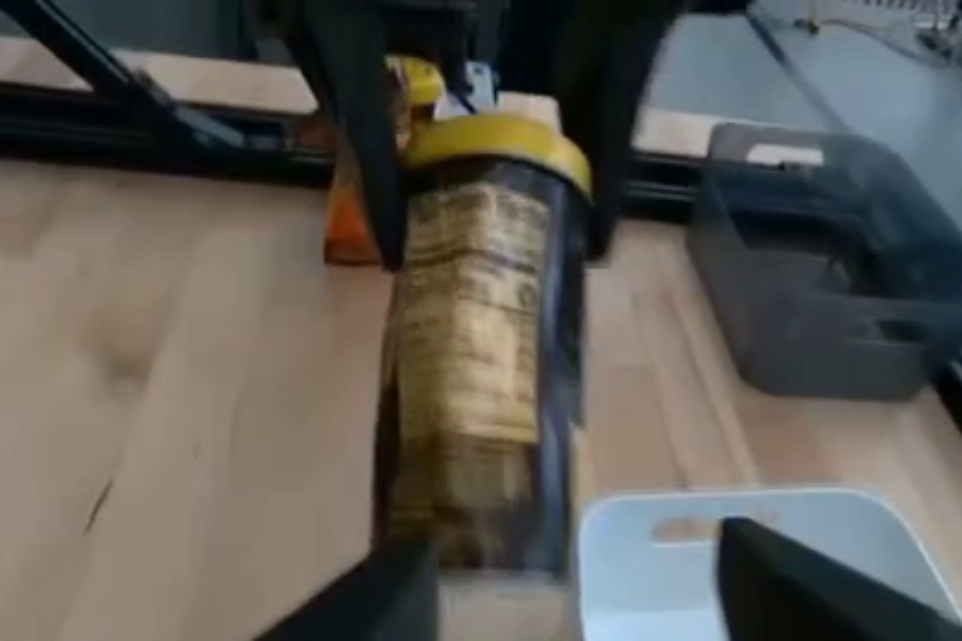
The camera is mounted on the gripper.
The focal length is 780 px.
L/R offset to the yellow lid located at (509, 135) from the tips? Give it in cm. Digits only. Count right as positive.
-0.7
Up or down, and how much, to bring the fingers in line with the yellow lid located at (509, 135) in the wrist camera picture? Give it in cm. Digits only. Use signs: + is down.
-5.6
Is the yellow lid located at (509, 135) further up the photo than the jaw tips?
yes
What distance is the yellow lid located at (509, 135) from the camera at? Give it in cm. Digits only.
17.9
